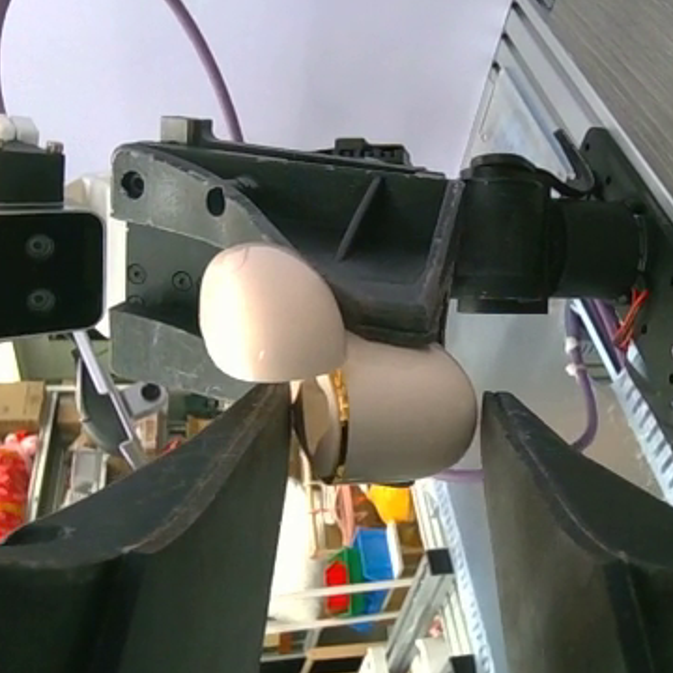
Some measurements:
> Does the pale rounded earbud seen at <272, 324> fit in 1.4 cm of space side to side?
nope
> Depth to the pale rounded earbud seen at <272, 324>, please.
about 0.118 m
